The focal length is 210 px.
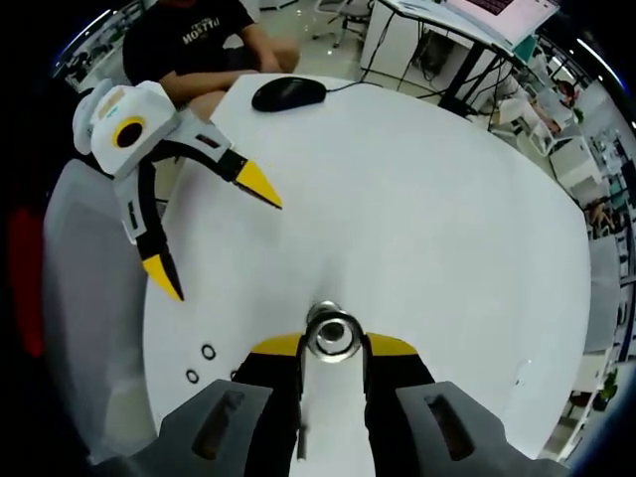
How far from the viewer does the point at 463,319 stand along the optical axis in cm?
21.1

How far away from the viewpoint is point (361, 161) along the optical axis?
0.806ft

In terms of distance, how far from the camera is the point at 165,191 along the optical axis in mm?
228

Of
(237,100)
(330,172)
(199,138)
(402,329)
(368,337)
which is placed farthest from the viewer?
(237,100)

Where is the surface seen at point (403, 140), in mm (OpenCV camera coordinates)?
(113, -147, 260)

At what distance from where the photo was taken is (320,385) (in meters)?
0.187

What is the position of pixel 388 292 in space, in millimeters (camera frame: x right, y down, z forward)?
(67, 52, 213)

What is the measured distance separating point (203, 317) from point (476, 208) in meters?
0.382

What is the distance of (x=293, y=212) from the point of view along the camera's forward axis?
0.225 m

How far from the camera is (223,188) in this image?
227 mm

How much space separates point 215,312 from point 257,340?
5.5cm

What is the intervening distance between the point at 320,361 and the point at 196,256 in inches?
6.97

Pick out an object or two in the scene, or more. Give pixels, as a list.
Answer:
- ring (333, 333)

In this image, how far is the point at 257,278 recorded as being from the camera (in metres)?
0.208

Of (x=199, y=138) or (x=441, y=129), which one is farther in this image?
(x=441, y=129)

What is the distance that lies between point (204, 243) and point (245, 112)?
0.202 m

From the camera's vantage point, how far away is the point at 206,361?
0.182 metres

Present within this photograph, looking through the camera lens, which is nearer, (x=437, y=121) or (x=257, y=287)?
(x=257, y=287)
